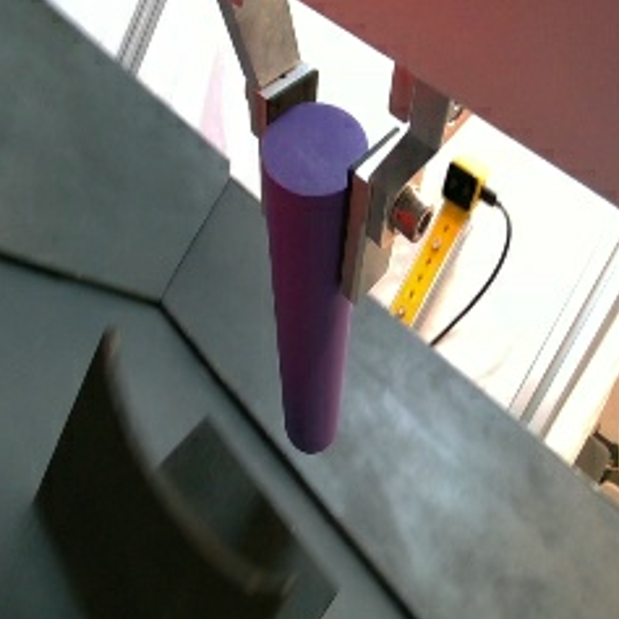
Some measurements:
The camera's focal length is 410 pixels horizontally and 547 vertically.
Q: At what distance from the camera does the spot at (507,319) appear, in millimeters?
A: Roughly 533 mm.
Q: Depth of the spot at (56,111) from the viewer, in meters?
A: The depth is 0.385 m.
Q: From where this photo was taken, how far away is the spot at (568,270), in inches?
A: It's roughly 20.1 in from the lens.
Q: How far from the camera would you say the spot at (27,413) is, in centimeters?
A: Somewhere near 22.7 cm.
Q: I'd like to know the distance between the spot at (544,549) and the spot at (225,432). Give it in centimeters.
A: It comes to 28.8 cm.
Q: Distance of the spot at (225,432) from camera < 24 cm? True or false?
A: False
